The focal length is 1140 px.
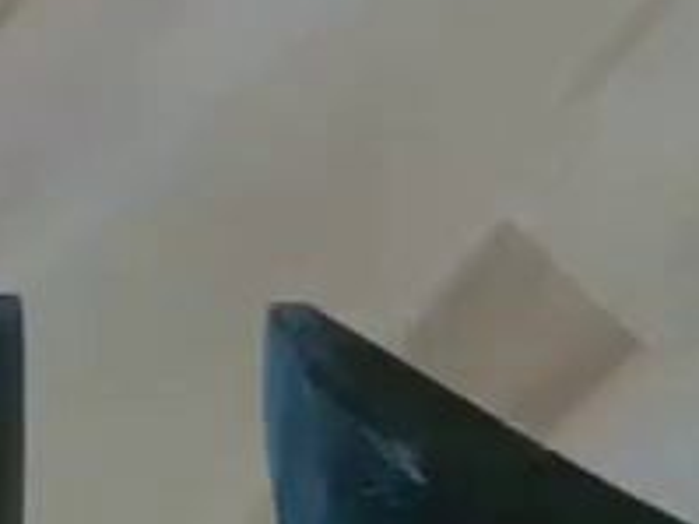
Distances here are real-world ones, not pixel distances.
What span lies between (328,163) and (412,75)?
0.020 meters

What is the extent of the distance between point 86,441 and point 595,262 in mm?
90

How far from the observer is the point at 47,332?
184mm

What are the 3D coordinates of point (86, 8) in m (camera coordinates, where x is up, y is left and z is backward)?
(0.041, 0.042, -0.181)

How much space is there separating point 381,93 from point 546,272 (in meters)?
0.041

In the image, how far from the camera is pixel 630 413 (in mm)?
210

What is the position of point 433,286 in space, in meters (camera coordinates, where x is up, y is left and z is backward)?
(-0.004, -0.013, -0.199)

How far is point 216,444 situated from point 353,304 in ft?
0.107

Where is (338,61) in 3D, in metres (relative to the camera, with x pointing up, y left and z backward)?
(0.033, 0.002, -0.192)

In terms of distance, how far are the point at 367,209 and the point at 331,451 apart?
0.349 feet

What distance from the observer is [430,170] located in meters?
0.197

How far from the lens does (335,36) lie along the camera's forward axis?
0.627 feet

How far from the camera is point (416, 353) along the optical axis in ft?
0.655

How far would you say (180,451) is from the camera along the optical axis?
0.629ft

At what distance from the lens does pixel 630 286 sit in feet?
0.681

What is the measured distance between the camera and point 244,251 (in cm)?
19.1

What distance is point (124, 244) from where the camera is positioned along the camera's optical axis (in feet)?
0.610
